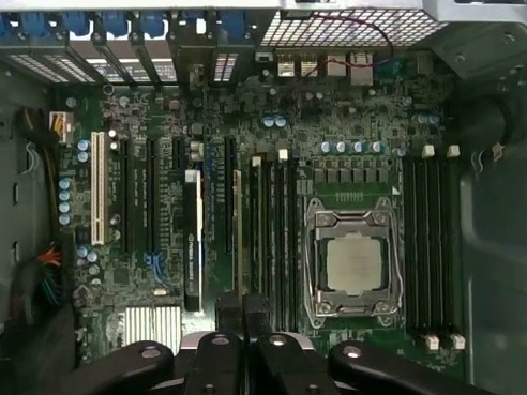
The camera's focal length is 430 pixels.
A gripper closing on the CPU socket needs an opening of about 73 mm.
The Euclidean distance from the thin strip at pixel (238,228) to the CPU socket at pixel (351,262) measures 92 mm.
